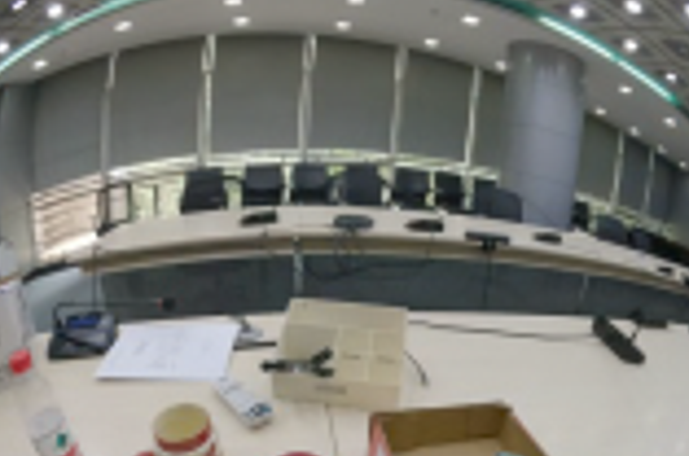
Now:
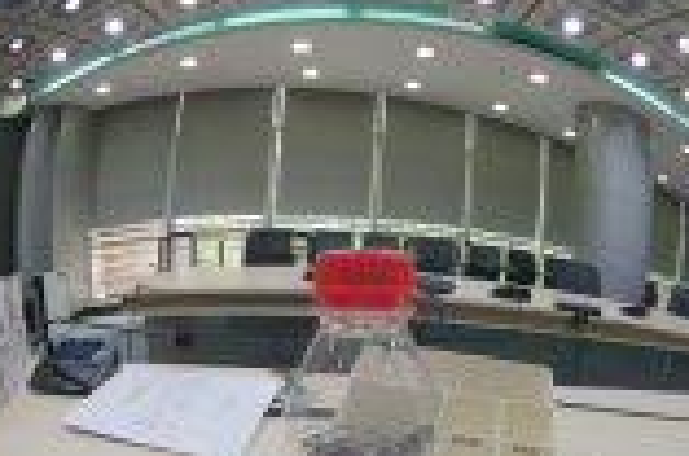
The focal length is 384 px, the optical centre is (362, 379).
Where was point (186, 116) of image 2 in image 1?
[119, 72]
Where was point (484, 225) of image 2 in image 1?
[413, 151]
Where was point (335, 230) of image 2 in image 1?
[266, 163]
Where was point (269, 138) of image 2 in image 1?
[200, 83]
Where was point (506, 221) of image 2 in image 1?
[435, 145]
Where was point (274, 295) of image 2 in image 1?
[216, 243]
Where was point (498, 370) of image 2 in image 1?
[373, 312]
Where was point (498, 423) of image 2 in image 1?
[369, 345]
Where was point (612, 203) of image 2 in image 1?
[538, 134]
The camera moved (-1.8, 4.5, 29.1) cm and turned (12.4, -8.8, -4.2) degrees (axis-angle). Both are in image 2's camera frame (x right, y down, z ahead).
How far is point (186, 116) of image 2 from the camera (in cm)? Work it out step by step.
Match in image 1: (119, 72)
Lens distortion: too large to triangulate
Depth ≈ 375.9 cm
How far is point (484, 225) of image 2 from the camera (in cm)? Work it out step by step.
Match in image 1: (413, 151)
Lens distortion: too large to triangulate
Depth ≈ 500.7 cm
